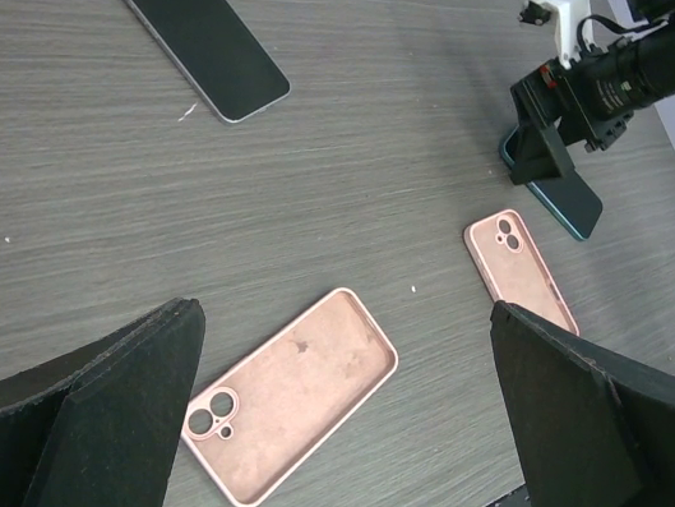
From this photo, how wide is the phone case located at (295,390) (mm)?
Approx. 81 mm.

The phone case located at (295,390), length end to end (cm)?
Approx. 16.5 cm.

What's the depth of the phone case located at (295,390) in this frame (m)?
Approx. 0.370 m.

